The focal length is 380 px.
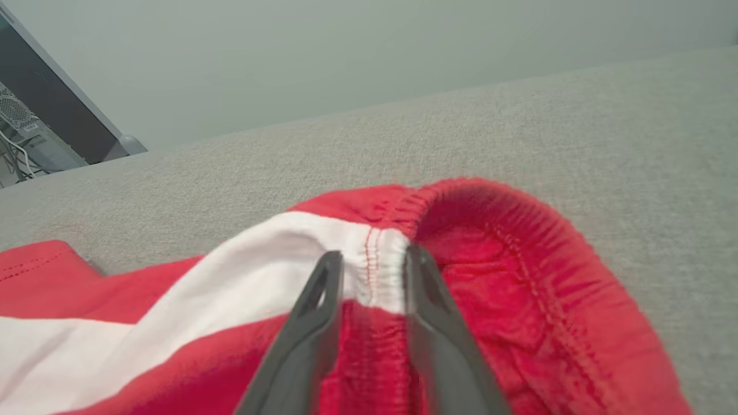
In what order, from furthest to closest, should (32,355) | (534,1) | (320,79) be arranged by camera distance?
(320,79) → (534,1) → (32,355)

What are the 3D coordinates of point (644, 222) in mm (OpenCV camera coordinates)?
(91, 5, 125)

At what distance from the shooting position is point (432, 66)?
0.467 meters

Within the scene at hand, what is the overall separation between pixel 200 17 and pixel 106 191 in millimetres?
296

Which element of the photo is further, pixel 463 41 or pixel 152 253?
pixel 463 41

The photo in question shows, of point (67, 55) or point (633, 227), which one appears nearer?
point (633, 227)

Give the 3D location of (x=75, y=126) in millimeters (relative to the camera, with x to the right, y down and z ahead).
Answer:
(-801, -222, 1018)

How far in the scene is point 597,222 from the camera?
0.130m

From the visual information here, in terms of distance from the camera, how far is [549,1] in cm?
38.7

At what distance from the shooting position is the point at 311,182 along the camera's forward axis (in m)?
0.200

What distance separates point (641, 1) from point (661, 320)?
0.407m

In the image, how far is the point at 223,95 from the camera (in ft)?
1.847

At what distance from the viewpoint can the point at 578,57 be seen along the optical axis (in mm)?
422

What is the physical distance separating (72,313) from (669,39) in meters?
0.546

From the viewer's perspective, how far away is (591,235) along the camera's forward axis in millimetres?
127

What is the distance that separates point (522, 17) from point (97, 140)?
45.26 inches

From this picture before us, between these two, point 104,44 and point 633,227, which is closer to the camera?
point 633,227

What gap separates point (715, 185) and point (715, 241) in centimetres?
2.6

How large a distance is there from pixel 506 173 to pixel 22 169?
1.273 metres

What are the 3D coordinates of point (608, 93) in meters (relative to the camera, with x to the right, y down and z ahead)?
(0.117, -0.056, 0.183)

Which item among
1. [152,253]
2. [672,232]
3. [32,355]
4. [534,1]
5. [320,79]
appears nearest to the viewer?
[672,232]

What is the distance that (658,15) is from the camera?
0.374 meters

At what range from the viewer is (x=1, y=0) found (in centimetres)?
49.7
